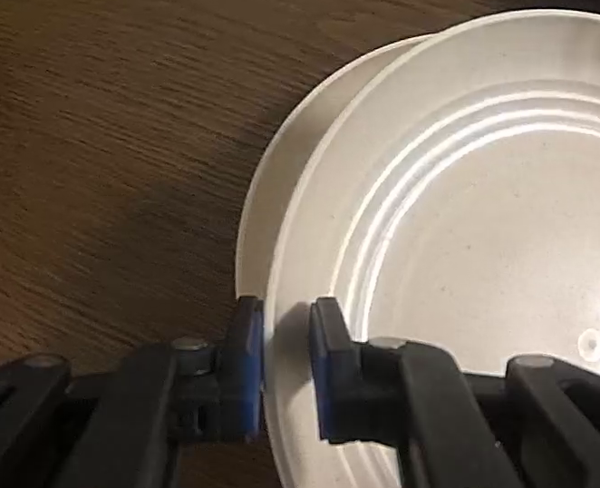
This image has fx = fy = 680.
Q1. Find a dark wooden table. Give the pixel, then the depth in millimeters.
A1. column 113, row 87, 281 millimetres

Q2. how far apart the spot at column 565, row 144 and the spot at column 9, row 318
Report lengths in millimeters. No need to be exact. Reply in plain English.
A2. They're about 213 millimetres apart.

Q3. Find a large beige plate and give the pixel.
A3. column 550, row 215

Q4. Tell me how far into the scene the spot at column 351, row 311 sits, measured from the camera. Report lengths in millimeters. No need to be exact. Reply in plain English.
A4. Around 180 millimetres.

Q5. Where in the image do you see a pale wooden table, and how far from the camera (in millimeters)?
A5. I don't see a pale wooden table.

